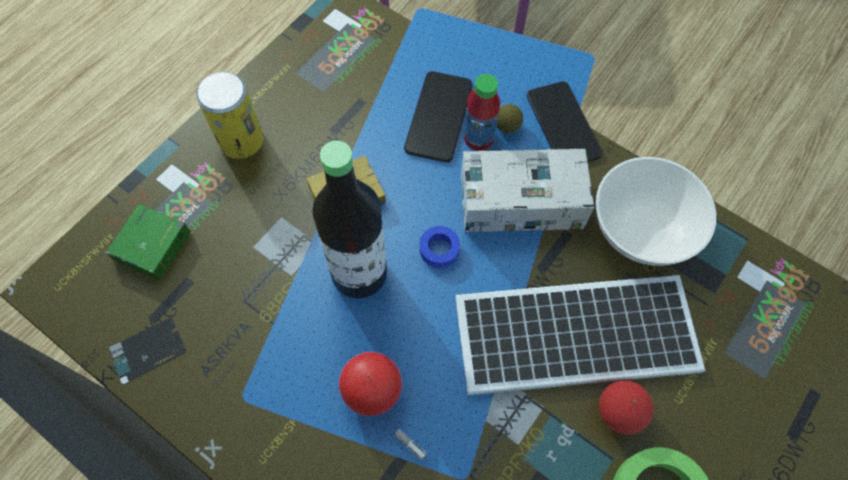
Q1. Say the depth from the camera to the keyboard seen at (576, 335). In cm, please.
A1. I'd estimate 89.6 cm.

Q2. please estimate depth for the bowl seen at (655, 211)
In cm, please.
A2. 98.7 cm.

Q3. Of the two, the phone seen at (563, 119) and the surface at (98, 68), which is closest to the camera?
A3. The phone seen at (563, 119) is in front.

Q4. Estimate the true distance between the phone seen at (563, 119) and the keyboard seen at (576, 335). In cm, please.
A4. Roughly 33.6 cm.

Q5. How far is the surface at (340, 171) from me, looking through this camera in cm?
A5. About 67.7 cm from the camera.

